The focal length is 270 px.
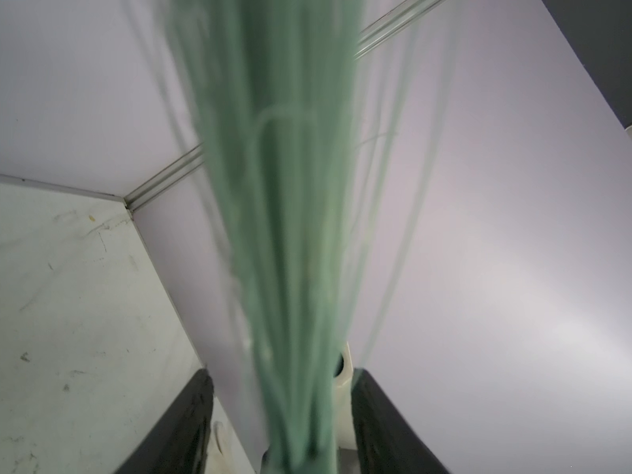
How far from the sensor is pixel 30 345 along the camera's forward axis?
0.882ft

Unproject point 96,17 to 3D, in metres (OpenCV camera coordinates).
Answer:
(-0.235, -0.220, 0.255)

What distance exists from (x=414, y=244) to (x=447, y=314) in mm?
155

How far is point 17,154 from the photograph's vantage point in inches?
12.80

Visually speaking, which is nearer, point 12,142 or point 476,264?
point 12,142

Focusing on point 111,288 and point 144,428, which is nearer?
point 144,428

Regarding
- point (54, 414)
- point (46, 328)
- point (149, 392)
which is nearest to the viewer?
point (54, 414)

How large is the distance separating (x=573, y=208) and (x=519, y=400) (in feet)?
1.24

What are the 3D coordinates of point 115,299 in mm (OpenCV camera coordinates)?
(-335, 97, 408)

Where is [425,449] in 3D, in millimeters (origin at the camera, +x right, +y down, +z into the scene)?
(26, 47, 68)

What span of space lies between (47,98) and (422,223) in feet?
2.14

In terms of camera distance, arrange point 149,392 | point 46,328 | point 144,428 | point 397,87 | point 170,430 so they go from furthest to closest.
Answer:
point 397,87 > point 149,392 > point 144,428 > point 46,328 > point 170,430

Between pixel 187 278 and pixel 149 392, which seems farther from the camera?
pixel 187 278

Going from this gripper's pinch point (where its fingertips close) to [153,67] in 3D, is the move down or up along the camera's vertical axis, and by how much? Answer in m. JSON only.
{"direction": "up", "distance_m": 0.273}

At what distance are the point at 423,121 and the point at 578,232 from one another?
1.169 ft

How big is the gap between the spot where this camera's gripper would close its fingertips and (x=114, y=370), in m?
0.40

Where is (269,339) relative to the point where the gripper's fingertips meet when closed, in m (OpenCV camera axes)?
(-0.001, -0.022, -0.019)

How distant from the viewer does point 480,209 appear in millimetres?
595

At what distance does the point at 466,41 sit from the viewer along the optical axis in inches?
23.05

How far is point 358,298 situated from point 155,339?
417 millimetres

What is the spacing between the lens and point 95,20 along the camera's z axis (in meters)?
0.26

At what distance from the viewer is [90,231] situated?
422 millimetres

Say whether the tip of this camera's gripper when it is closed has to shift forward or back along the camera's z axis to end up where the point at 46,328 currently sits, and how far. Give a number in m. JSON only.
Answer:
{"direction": "forward", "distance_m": 0.198}

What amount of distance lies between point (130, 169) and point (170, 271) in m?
0.24

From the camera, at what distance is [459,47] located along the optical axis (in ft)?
1.93

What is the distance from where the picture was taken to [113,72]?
31.7cm

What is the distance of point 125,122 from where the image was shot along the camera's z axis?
398 mm
